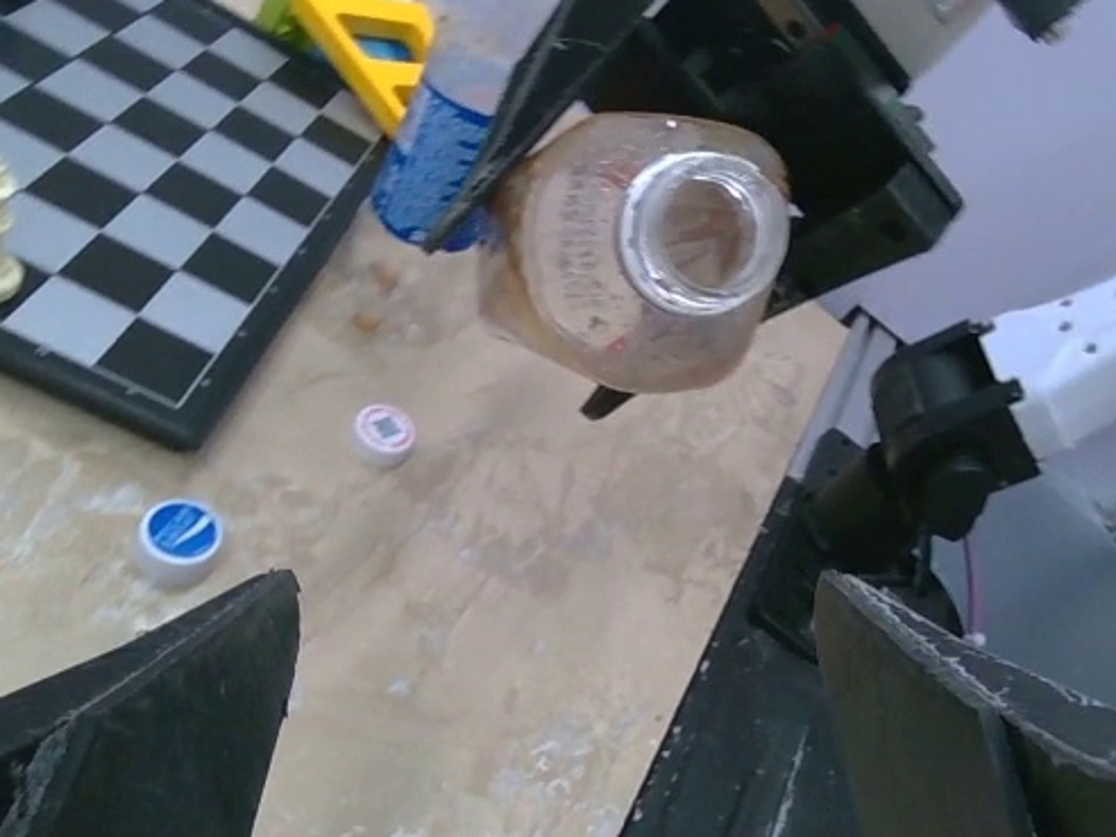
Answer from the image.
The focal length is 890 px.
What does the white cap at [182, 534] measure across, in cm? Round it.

Around 3 centimeters across.

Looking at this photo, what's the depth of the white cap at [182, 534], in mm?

The depth is 332 millimeters.

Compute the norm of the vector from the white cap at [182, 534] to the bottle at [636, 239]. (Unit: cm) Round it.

They're about 24 centimeters apart.

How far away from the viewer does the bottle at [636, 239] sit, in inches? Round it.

7 inches or so.

